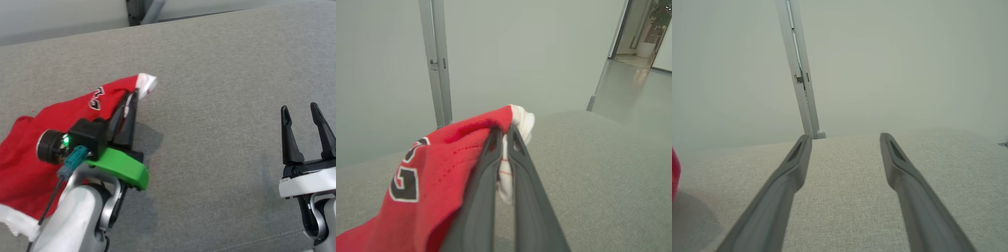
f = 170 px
What is the distance between the garment at pixel <440, 168> and the metal post at pixel <437, 62>, measured point to point, in centimetres? Digits only. Answer: 60.0
depth from camera for the garment at pixel <440, 168>
Answer in centimetres. Digits only. Answer: 7.3
Which of the spot at <659, 150> and the spot at <583, 103> is at the greater distance from the camera? Answer: spot at <583, 103>
How far back from the lens is the metal post at pixel <437, 62>, in centimetres? Digits only. Answer: 58.5
Please verify whether the lens is less than 50 centimetres from the spot at <594, 50>. Answer: no
